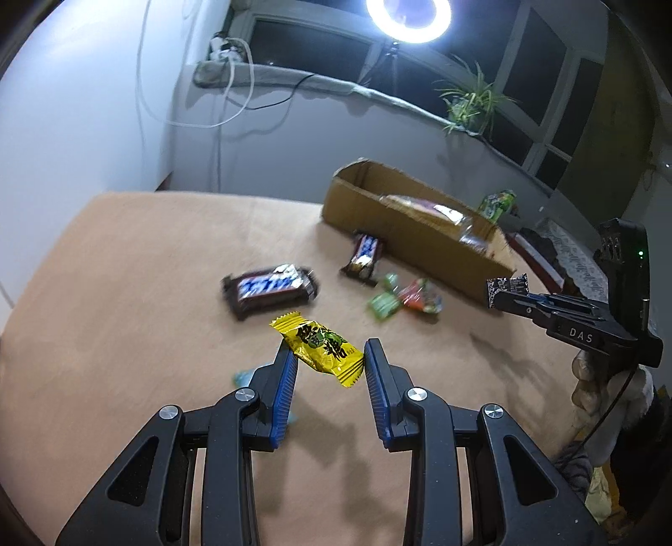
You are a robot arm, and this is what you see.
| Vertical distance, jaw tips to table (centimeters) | 5 |
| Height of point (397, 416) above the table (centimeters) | 9 |
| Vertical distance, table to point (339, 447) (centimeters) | 0 |
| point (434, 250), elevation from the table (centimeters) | 4 |
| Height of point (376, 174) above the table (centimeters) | 4 |
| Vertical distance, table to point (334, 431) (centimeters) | 0 |
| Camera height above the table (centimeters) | 16 |
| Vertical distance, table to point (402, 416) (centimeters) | 9 |
